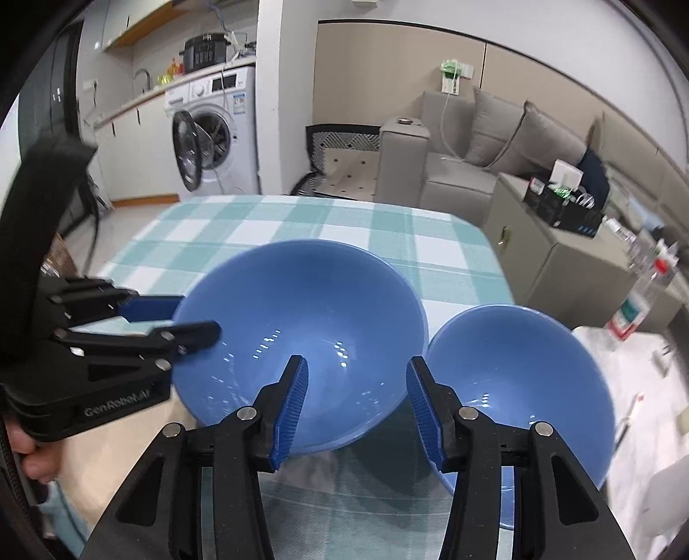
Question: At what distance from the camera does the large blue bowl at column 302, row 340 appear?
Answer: 22.0cm

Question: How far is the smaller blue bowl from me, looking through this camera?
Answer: 18.8cm

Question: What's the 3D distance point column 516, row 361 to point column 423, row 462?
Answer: 11.5cm

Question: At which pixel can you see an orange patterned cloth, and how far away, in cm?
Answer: I can't find the orange patterned cloth in this picture.

